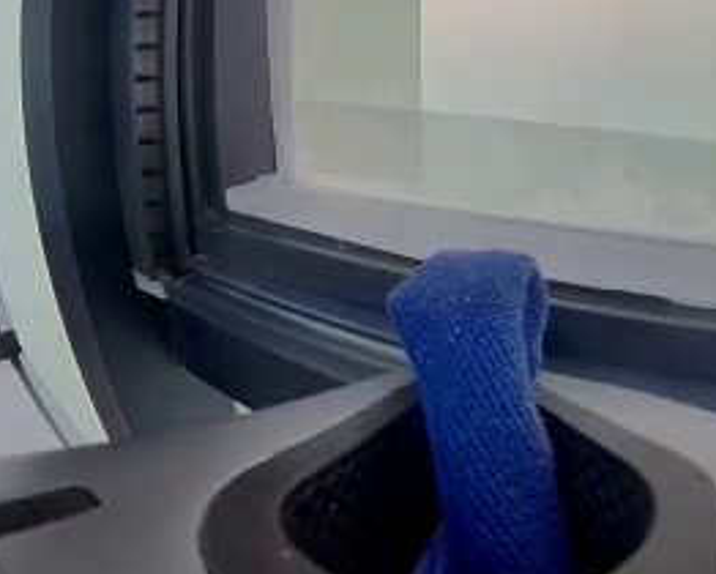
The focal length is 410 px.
<question>Depth of the blue cloth seen at <476, 433> from the viewer? No need to be exact.</question>
<answer>Looks like 8 centimeters.</answer>
<question>What's the 3D distance pixel <345, 332> to the blue cloth seen at <476, 433>? No need to be exact.</question>
<answer>Best guess: 9 centimeters.</answer>
<question>Relative to the camera, is pixel <162, 321> nearer than pixel <452, 381>?</question>
<answer>No.</answer>
<question>Relative to the camera, is pixel <345, 332> farther off than pixel <394, 140>?</question>
<answer>No.</answer>
<question>What's the depth of pixel <580, 367> in this frame? No need to be exact.</question>
<answer>That's 12 centimeters.</answer>
<question>How far off is pixel <318, 58> from whoever took this picture? No need to be exact.</question>
<answer>The depth is 20 centimeters.</answer>
